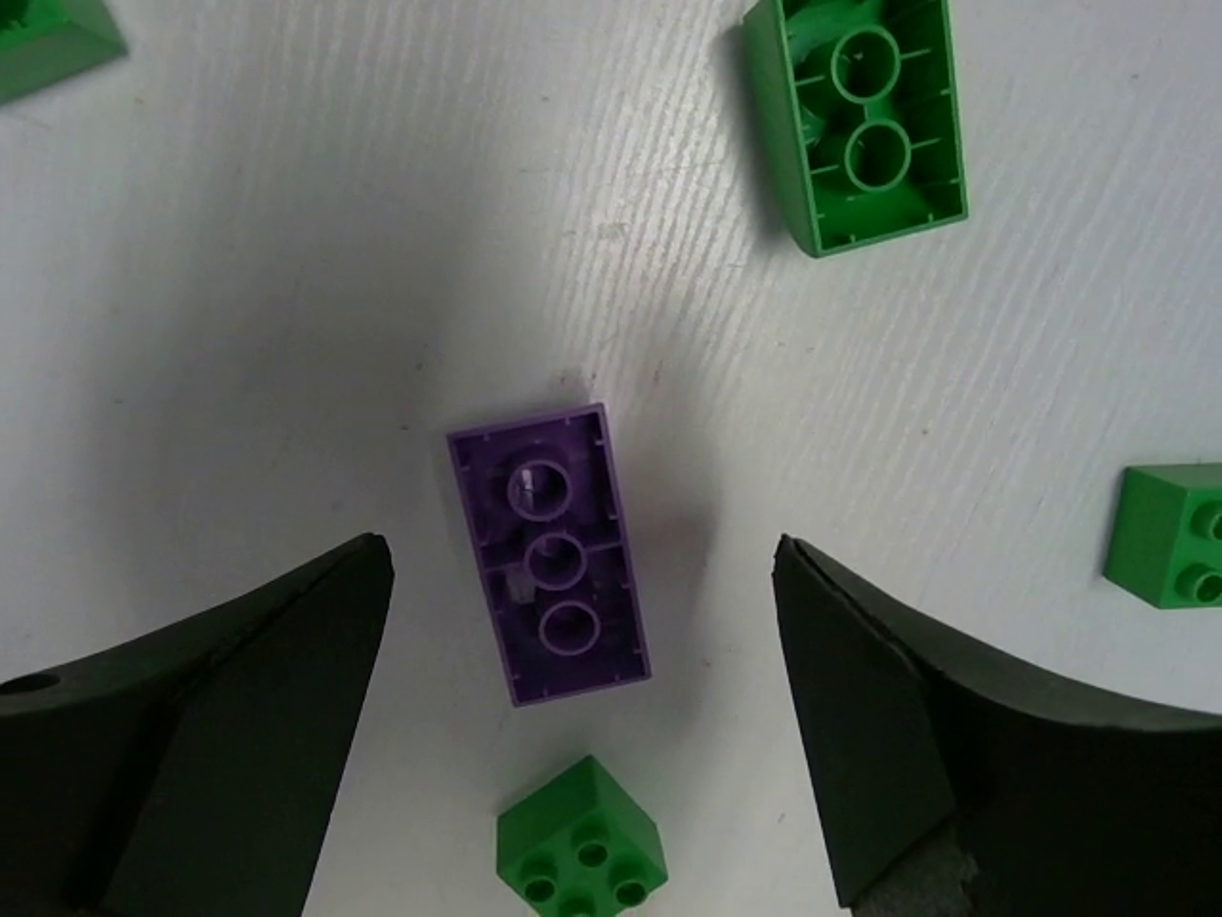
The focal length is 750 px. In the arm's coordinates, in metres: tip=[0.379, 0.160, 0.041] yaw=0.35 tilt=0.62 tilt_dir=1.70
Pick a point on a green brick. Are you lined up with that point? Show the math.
Green brick: at (1165, 554)
Spot straight below the gripper: (576, 539)
Offset right in the picture ≈ 0.145 m
Offset up in the picture ≈ -0.012 m
Picture right, in the arm's axes = (cos(yaw), sin(yaw)) = (cos(0.35), sin(0.35)) = (0.939, 0.343)
Picture up, in the arm's axes = (-sin(yaw), cos(yaw)) = (-0.343, 0.939)
Move = offset right × picture right + offset up × picture up = 0.145 × (0.939, 0.343) + (-0.012) × (-0.343, 0.939) = (0.140, 0.038) m
Goal = tip + move = (0.379, 0.160) + (0.140, 0.038) = (0.519, 0.198) m
Length of the move = √(0.140² + 0.038²) = 0.145 m
Lined up (within 0.02 m)? 0.145 ≥ 0.02, so no
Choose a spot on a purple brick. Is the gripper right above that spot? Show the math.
Purple brick: at (537, 478)
Spot straight below the gripper: (576, 539)
Offset right in the picture ≈ -0.007 m
Offset up in the picture ≈ 0.012 m
Picture right, in the arm's axes = (cos(yaw), sin(yaw)) = (cos(0.35), sin(0.35)) = (0.939, 0.343)
Picture up, in the arm's axes = (-sin(yaw), cos(yaw)) = (-0.343, 0.939)
Move = offset right × picture right + offset up × picture up = -0.007 × (0.939, 0.343) + 0.012 × (-0.343, 0.939) = (-0.011, 0.009) m
Goal = tip + move = (0.379, 0.160) + (-0.011, 0.009) = (0.368, 0.169) m
Length of the move = √((-0.011)² + 0.009²) = 0.014 m
Lined up (within 0.02 m)? 0.014 < 0.02, so yes
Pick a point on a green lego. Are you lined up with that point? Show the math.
Green lego: at (850, 75)
Spot straight below the gripper: (576, 539)
Offset right in the picture ≈ 0.054 m
Offset up in the picture ≈ 0.091 m
Picture right, in the arm's axes = (cos(yaw), sin(yaw)) = (cos(0.35), sin(0.35)) = (0.939, 0.343)
Picture up, in the arm's axes = (-sin(yaw), cos(yaw)) = (-0.343, 0.939)
Move = offset right × picture right + offset up × picture up = 0.054 × (0.939, 0.343) + 0.091 × (-0.343, 0.939) = (0.019, 0.104) m
Goal = tip + move = (0.379, 0.160) + (0.019, 0.104) = (0.398, 0.264) m
Length of the move = √(0.019² + 0.104²) = 0.106 m
Lined up (within 0.02 m)? 0.106 ≥ 0.02, so no
